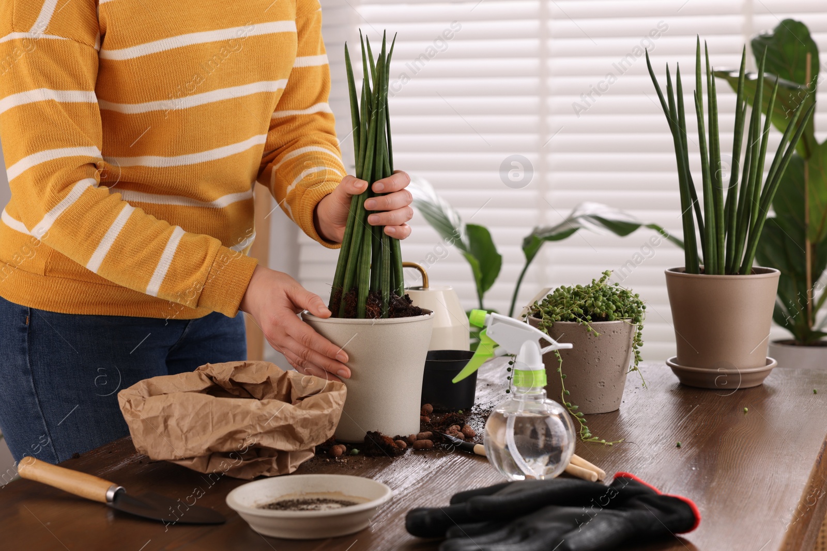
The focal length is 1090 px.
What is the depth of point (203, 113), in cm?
180.2
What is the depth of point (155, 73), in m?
1.727
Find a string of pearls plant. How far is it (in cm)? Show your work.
Pixel: (589, 313)
Edges: (585, 440), (594, 280)
Span in pixels = sqrt((594 - 585)**2 + (440 - 280)**2) = 160 px
True span ~ 25.2 cm
Distance from the camera = focal length * true span / span in pixels = 1090 * 25.2 / 160 = 171.7 cm
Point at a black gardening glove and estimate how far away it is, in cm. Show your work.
Pixel: (501, 503)
Edges: (405, 523), (606, 487)
Span in pixels = sqrt((606 - 405)**2 + (523 - 487)**2) = 204 px
True span ~ 22.2 cm
Distance from the camera = focal length * true span / span in pixels = 1090 * 22.2 / 204 = 118.6 cm
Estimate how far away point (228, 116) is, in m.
1.840
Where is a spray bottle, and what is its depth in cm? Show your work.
Pixel: (527, 406)
Edges: (500, 315), (540, 478)
Span in pixels = sqrt((540 - 500)**2 + (478 - 315)**2) = 168 px
True span ~ 20.4 cm
Distance from the camera = focal length * true span / span in pixels = 1090 * 20.4 / 168 = 132.4 cm
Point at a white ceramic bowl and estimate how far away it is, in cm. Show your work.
Pixel: (308, 519)
Edges: (231, 507), (388, 499)
Span in pixels = sqrt((388 - 231)**2 + (507 - 499)**2) = 157 px
True span ~ 17.5 cm
Distance from the camera = focal length * true span / span in pixels = 1090 * 17.5 / 157 = 121.5 cm
